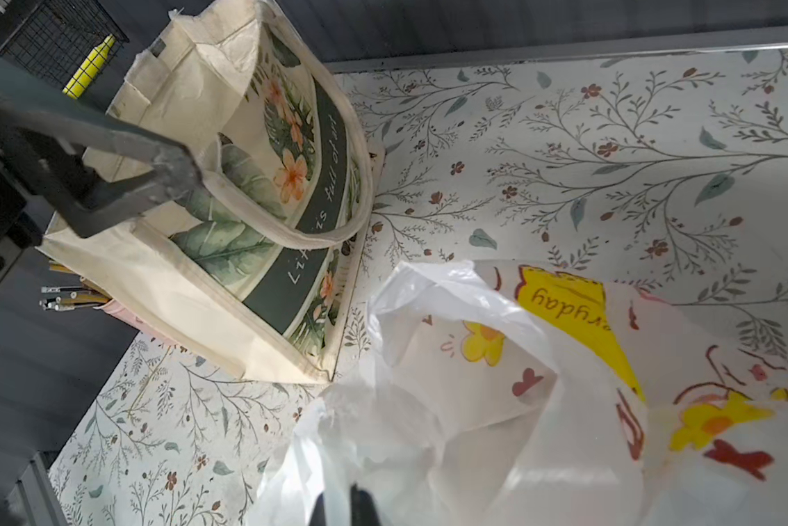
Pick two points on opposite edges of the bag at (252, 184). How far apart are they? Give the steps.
Real size: about 27.9 cm
Endpoints: (164, 334), (322, 66)
Size in pixels = sqrt((322 - 164)^2 + (334 - 66)^2) = 311 px
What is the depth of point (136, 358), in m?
0.680
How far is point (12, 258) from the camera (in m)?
0.182
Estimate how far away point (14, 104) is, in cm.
14.9
